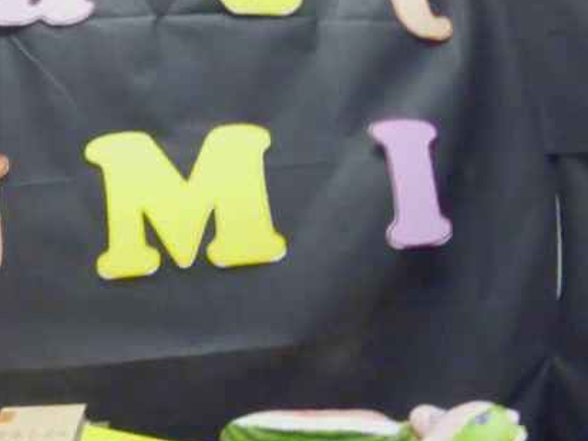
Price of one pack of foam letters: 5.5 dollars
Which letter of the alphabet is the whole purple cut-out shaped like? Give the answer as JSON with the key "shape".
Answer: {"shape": "letter I"}
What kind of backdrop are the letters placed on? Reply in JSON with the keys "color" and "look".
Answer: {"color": "black", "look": "wrinkled sheet"}
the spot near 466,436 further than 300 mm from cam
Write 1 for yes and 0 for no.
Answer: 1
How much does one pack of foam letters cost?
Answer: One pack of foam letters costs 5.5 dollars.
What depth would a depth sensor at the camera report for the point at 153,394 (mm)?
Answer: approx. 757 mm
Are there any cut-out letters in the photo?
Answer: Yes, there are.
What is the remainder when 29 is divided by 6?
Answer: The remainder is 5.
